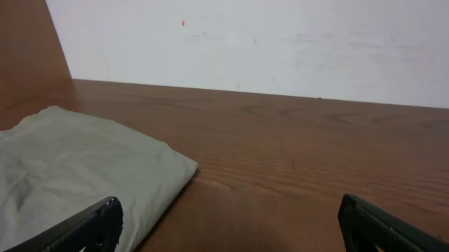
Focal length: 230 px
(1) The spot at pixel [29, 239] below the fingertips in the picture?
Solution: yes
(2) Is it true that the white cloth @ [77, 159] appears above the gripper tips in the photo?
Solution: yes
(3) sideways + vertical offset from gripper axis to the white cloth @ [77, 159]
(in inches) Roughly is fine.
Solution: left by 7, down by 3
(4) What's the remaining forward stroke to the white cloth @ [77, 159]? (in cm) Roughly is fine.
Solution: 16
